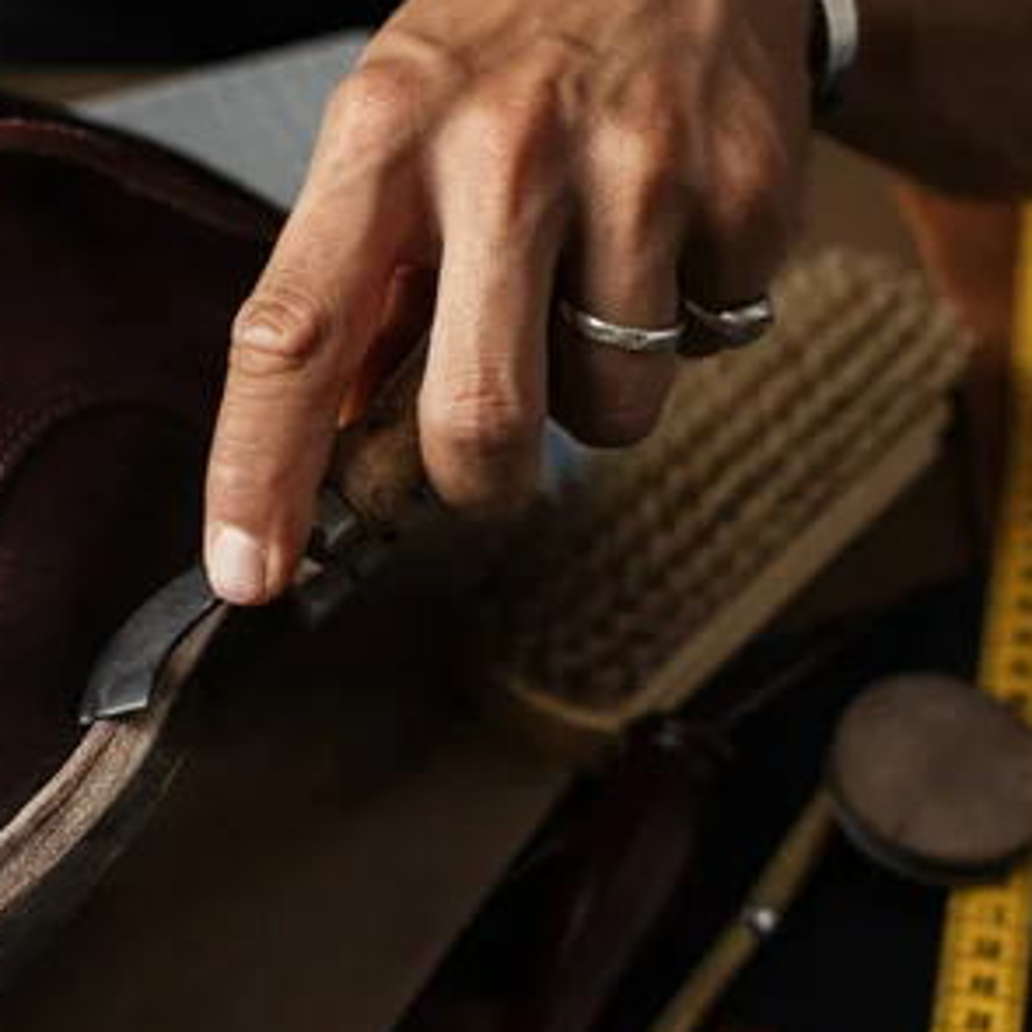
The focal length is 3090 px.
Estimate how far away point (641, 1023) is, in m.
0.786
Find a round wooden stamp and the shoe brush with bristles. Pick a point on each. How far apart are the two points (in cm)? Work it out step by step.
Round wooden stamp: at (939, 778), depth ~ 80.4 cm
Shoe brush with bristles: at (718, 505), depth ~ 83.2 cm
Offset across the image ~ 9.0 cm
Depth offset = 83.2 - 80.4 = 2.8 cm
Total distance = sqrt(offset across the image**2 + depth offset**2) = sqrt(9.0**2 + 2.8**2) = 9.4 cm
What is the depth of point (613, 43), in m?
0.691
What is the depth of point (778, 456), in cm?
84.7
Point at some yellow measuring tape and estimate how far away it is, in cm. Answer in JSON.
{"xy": [1026, 617], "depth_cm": 85.6}
